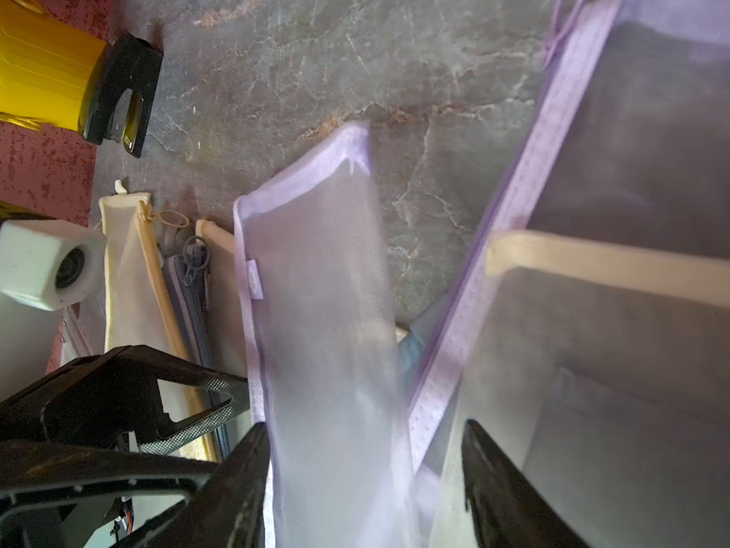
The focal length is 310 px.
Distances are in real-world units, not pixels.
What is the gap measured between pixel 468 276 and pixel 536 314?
24 millimetres

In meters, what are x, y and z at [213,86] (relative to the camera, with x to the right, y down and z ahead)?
(-0.118, -0.137, 0.235)

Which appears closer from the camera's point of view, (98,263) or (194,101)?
(98,263)

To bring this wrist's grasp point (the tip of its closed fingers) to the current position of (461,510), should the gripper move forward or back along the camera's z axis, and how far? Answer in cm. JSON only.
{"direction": "forward", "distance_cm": 2.0}

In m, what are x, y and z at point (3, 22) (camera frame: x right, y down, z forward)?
(-0.295, -0.191, 0.239)

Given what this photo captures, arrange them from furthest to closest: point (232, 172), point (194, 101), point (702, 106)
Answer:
point (194, 101), point (232, 172), point (702, 106)

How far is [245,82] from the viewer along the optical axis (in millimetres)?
213

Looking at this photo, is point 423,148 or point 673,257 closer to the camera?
point 673,257

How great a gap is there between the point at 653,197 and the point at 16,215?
233 mm

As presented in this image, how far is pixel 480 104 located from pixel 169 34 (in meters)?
0.30

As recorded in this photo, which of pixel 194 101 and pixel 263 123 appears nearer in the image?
pixel 263 123

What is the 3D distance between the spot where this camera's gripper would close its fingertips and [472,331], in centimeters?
5.1

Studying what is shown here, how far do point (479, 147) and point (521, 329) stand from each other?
0.234 feet

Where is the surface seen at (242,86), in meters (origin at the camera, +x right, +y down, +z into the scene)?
(-0.088, -0.126, 0.215)

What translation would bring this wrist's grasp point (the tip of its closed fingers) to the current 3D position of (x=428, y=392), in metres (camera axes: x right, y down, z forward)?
(0.025, -0.007, 0.022)

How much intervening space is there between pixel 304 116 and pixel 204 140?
11.3 centimetres

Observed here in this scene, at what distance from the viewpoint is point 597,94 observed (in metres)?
0.10

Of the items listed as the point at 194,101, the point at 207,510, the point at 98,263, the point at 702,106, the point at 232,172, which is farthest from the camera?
the point at 194,101

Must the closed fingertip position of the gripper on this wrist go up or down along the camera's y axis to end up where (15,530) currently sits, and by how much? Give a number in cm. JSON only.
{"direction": "down", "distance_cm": 2.8}

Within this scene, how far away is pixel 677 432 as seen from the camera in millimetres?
82

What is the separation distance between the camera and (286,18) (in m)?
0.19

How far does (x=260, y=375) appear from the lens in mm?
180

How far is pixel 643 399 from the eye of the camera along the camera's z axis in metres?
0.09

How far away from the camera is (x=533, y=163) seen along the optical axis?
104mm

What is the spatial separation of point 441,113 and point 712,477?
5.41 inches

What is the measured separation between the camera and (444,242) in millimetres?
138

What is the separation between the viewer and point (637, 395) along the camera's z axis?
3.38 inches
